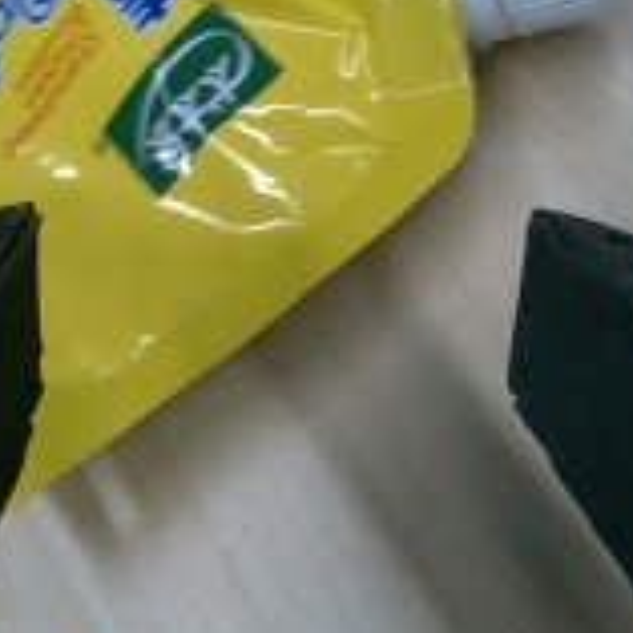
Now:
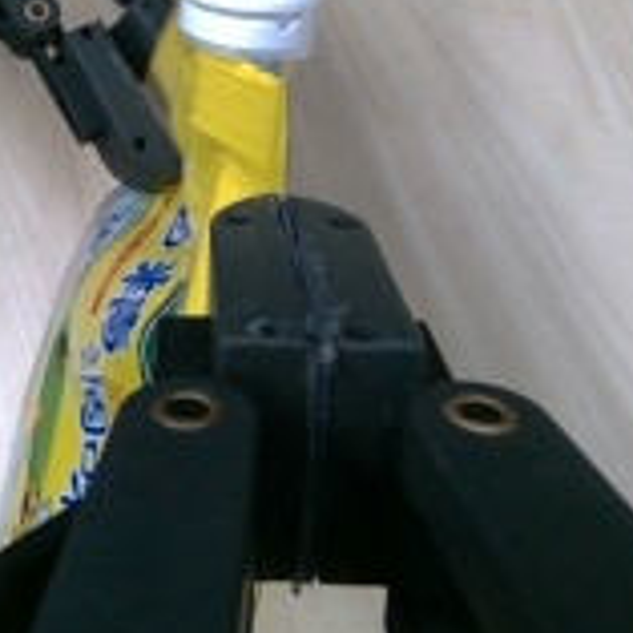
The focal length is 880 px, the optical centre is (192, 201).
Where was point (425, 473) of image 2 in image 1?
on the gripper
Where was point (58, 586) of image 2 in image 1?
on the gripper
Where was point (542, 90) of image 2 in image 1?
out of view
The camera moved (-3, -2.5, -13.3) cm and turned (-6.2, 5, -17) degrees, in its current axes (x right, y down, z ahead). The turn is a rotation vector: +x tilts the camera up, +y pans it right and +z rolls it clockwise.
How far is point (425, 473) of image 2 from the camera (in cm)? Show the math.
Same point in image 1: it moves with the camera, so can't triangulate
Estimated depth ~ 6.5 cm
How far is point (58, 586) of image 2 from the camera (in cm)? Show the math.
Same point in image 1: it moves with the camera, so can't triangulate
Estimated depth ~ 5.1 cm
